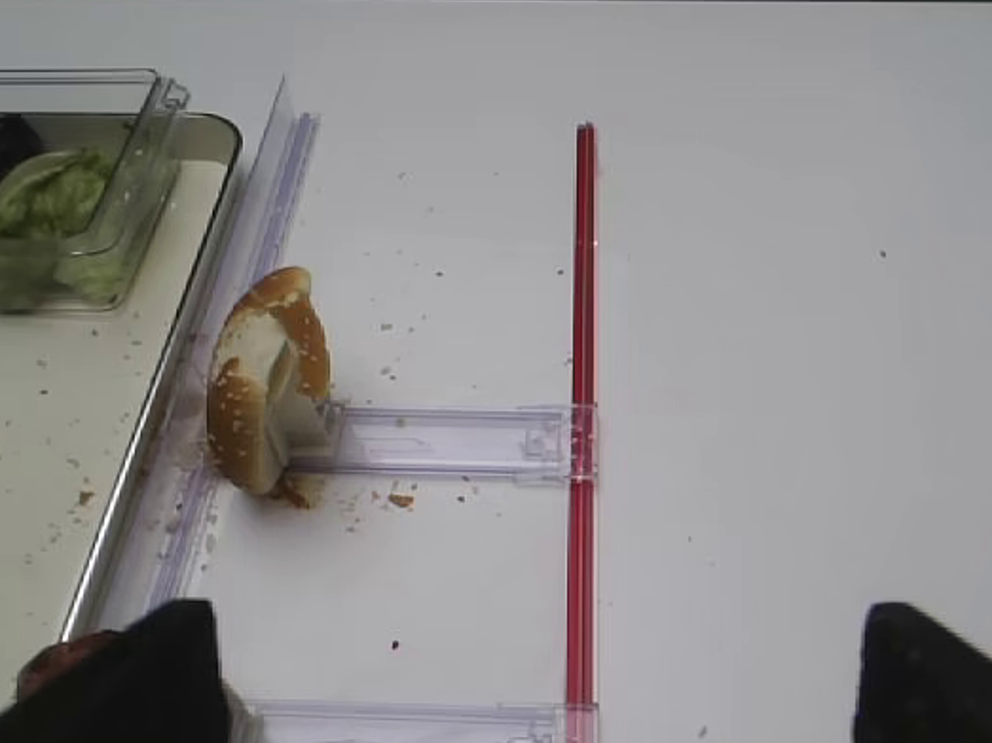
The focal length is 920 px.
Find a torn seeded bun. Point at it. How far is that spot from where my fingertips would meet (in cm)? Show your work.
Where the fingertips would meet: at (540, 673), depth ~ 11.9 cm
Torn seeded bun: at (268, 380), depth ~ 33.6 cm
Forward = object depth - fingertip depth = 33.6 - 11.9 = 21.7 cm
Right of the fingertips ~ -9.9 cm
Down from the fingertips ~ -4.6 cm
Distance = sqrt(forward**2 + right**2 + down**2) = sqrt(21.7**2 + (-9.9)**2 + (-4.6)**2) = 24.3 cm
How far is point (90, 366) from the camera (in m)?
0.437
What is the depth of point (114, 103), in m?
0.504
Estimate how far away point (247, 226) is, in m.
0.495
